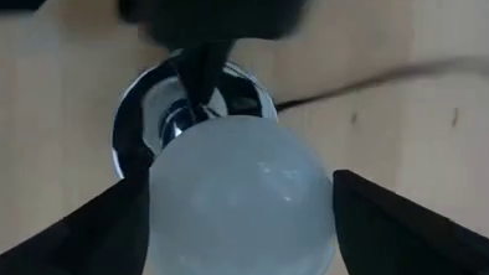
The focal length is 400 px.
gripper tip distance to the white globe at pixel (x=243, y=214): 0.01 meters
